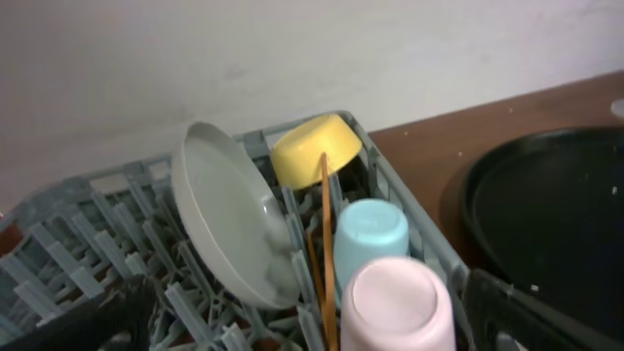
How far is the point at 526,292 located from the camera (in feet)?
0.932

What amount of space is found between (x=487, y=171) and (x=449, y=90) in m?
0.233

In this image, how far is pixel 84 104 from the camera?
53.0 cm

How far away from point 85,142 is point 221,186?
397 millimetres

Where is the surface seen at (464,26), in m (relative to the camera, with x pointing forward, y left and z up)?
(0.554, -0.268, 0.264)

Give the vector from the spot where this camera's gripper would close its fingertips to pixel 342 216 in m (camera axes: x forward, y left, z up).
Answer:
(0.171, -0.026, 0.000)

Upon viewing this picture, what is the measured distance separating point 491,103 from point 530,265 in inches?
16.89

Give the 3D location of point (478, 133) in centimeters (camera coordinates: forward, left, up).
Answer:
(55.3, -29.0, 7.6)

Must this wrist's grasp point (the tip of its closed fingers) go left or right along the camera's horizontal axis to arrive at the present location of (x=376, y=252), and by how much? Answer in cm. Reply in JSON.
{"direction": "right", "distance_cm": 4.9}

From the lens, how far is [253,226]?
0.346m

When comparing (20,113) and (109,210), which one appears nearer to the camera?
(109,210)

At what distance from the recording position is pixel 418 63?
1.890 feet

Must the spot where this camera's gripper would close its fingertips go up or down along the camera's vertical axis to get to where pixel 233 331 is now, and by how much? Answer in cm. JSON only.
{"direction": "down", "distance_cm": 7.1}

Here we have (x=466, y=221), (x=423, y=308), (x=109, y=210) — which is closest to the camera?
(x=423, y=308)

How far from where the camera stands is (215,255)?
213 mm

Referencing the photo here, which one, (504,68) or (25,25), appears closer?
(25,25)

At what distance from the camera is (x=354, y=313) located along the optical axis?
170 mm

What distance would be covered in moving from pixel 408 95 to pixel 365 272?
0.492 m

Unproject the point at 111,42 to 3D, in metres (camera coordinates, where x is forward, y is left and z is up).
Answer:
(0.494, 0.317, 0.211)

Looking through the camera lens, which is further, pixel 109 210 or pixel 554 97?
pixel 554 97

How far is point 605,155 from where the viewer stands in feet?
1.399

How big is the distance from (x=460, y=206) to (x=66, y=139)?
2.116 feet

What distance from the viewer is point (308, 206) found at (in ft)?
1.462

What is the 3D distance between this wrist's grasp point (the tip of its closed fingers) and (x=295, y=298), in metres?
0.227

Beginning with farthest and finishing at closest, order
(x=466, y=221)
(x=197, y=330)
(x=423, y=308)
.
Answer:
(x=466, y=221) → (x=197, y=330) → (x=423, y=308)

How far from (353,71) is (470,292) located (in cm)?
52.6

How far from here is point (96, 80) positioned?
1.693 feet
